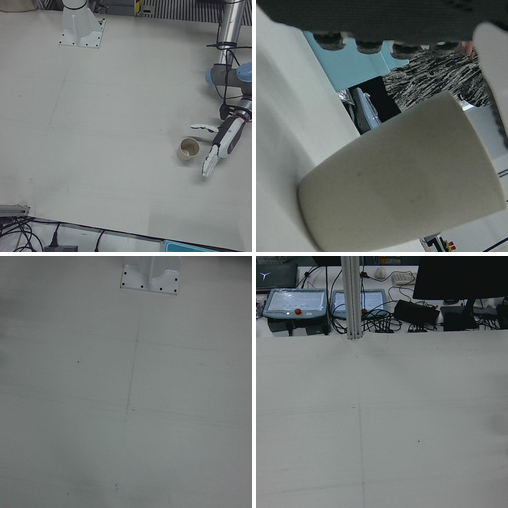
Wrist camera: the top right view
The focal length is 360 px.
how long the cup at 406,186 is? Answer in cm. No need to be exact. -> 11 cm
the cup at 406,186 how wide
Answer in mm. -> 67 mm
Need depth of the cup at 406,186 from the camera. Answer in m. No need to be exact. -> 0.18 m
